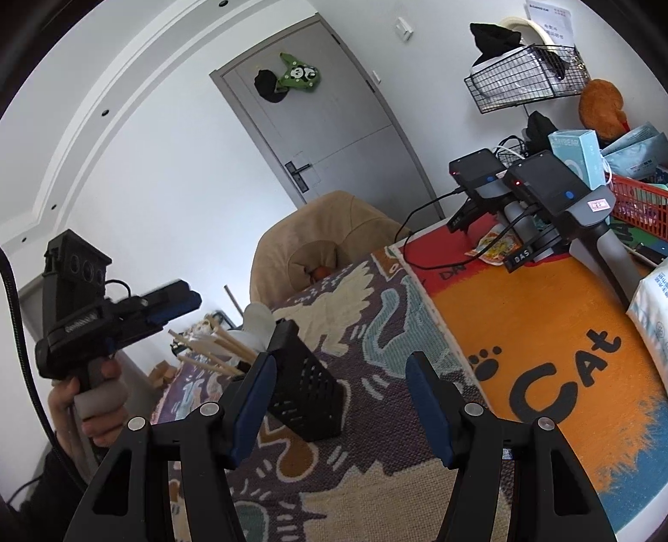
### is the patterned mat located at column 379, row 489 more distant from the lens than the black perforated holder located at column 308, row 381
nope

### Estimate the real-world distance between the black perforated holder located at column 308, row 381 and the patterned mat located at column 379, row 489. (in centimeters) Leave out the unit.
12.6

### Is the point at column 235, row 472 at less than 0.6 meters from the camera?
yep

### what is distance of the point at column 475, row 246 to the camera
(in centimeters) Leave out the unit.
41.0

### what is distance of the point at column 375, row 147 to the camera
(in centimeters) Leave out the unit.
161.8

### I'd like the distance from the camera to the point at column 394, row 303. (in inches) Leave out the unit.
15.6

